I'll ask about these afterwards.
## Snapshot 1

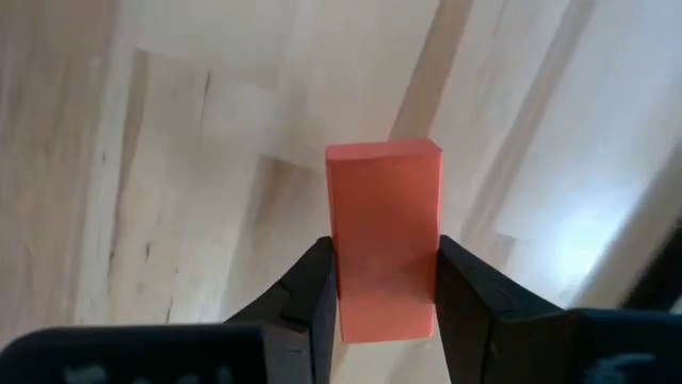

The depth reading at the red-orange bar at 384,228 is 4 inches.
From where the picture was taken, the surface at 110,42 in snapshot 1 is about 4 inches away.
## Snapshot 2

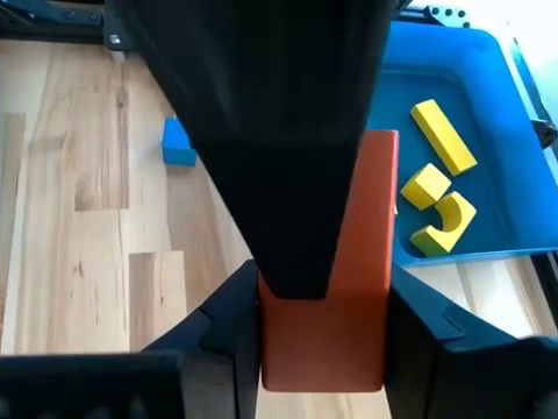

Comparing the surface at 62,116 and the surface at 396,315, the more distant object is the surface at 62,116.
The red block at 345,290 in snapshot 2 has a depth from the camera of 3 inches.
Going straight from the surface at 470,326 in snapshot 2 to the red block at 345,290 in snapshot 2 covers 1 inch.
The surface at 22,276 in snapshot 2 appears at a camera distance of 11 inches.
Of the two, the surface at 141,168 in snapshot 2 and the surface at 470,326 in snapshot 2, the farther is the surface at 141,168 in snapshot 2.
